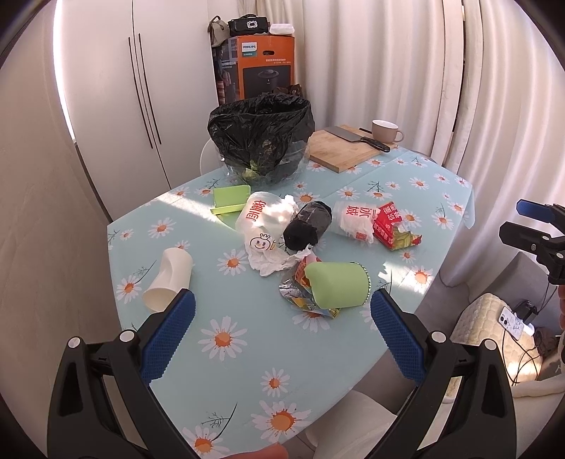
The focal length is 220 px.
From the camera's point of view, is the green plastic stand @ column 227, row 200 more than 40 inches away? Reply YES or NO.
NO

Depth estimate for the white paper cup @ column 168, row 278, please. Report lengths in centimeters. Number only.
26.0

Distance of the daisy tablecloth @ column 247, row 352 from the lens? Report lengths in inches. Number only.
9.7

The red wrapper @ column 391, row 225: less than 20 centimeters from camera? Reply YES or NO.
NO

